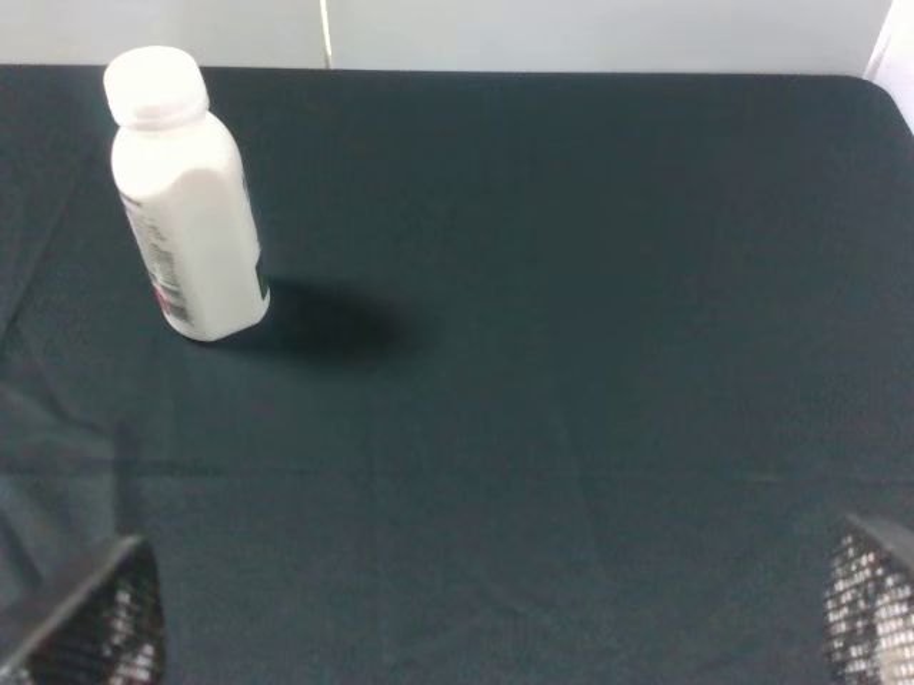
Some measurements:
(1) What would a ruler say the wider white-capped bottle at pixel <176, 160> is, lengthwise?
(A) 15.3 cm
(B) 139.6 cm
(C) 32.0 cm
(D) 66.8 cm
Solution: A
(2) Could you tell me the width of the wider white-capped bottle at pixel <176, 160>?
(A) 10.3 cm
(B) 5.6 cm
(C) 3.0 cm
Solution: B
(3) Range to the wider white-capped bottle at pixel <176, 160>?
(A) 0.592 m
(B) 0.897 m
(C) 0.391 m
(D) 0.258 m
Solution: C
